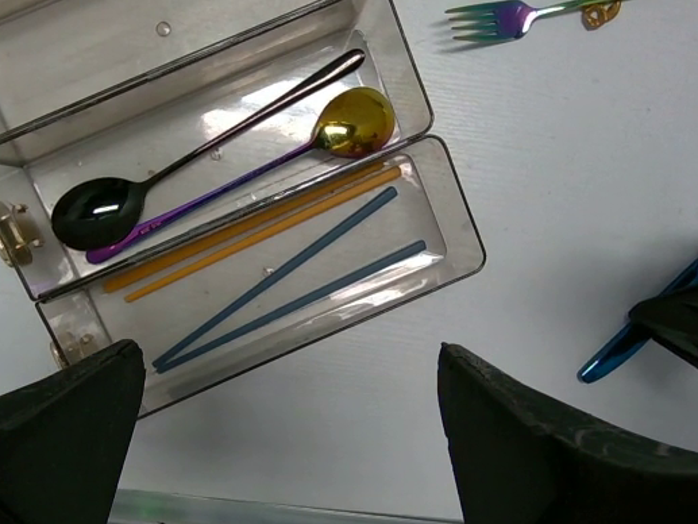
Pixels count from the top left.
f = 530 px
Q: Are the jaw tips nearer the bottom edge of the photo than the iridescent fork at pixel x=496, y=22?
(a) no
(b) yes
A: b
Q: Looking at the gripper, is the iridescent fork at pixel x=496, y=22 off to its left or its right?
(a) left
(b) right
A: b
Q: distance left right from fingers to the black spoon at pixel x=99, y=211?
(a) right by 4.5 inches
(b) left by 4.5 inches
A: b
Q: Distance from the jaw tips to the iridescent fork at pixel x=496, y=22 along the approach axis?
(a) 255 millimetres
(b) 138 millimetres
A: a
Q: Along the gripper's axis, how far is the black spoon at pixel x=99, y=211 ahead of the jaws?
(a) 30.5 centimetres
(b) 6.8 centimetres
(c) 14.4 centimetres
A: c
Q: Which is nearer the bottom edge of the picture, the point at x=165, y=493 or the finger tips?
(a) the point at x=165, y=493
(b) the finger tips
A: a
